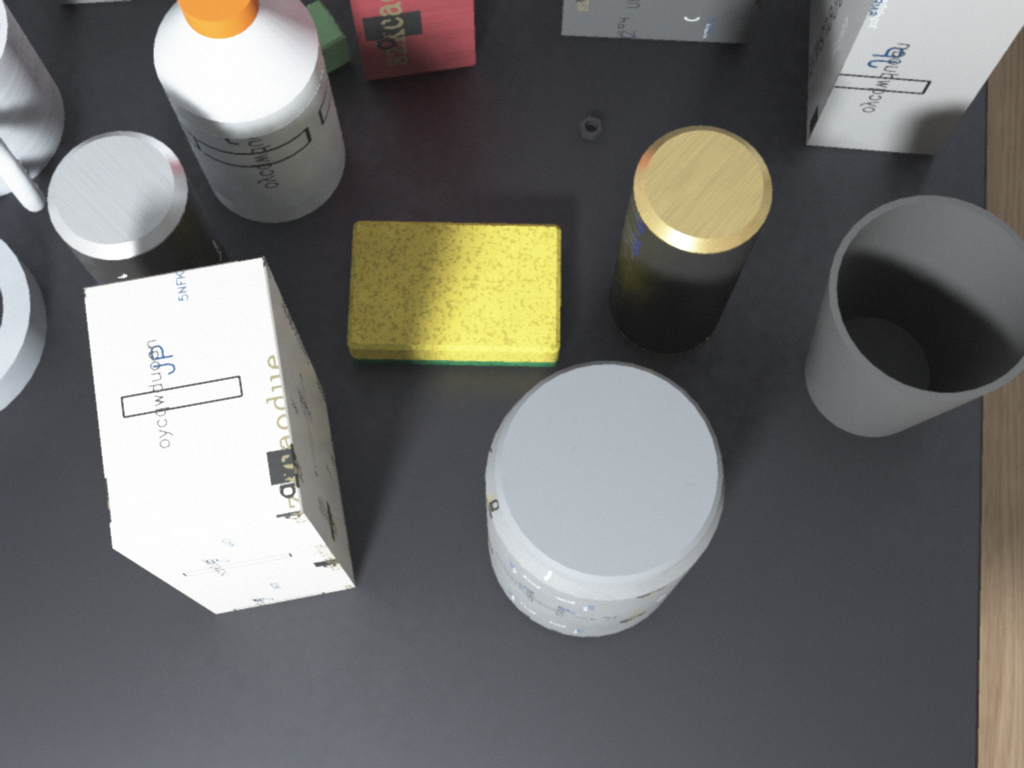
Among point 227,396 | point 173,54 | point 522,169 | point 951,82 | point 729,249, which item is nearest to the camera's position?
point 227,396

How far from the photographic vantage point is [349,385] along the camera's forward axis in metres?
0.643

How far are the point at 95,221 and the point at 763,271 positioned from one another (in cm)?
30.9

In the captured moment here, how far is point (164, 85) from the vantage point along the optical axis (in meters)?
0.570

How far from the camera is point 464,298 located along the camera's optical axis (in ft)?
2.066

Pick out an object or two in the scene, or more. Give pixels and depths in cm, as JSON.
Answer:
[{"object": "box", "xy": [216, 437], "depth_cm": 45.9}, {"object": "cup", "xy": [917, 315], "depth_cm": 63.3}]

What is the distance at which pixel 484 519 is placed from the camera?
62.5 cm

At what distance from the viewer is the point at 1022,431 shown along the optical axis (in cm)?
129.8

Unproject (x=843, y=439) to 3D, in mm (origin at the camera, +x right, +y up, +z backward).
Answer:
(152, -25, -637)

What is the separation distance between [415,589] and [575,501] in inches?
6.18

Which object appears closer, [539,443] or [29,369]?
[539,443]

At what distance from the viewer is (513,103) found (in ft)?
2.246

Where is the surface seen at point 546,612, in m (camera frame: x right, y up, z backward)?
(0.014, -0.092, -0.561)

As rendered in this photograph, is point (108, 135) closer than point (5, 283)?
Yes

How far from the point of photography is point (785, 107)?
68.5 centimetres

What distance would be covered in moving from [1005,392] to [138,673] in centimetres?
95.1

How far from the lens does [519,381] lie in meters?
0.644

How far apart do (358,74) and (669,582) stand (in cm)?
32.5
